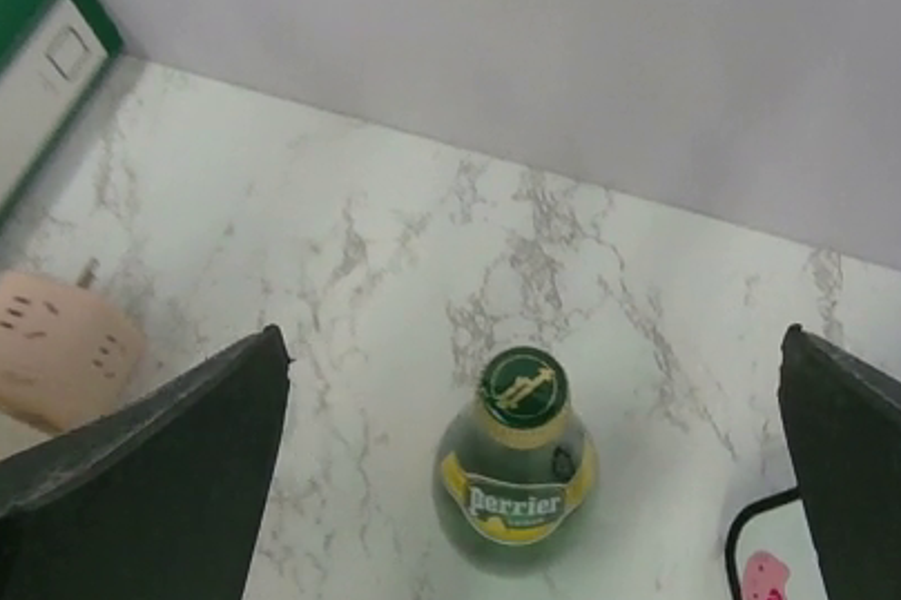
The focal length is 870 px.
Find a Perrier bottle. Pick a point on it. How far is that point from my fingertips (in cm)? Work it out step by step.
Where the fingertips would meet: pixel (531, 360), depth ≈ 14.9 cm
Perrier bottle: pixel (514, 471), depth ≈ 28.0 cm
Forward = object depth − fingertip depth = 28.0 − 14.9 = 13.1 cm
Right of the fingertips ≈ -0.7 cm
Down from the fingertips ≈ 5.4 cm
Distance = √(forward² + right² + down²) = √(13.1² + (-0.7)² + 5.4²) = 14.2 cm
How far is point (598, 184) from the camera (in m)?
0.503
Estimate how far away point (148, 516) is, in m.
0.097
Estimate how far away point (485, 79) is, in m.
0.451
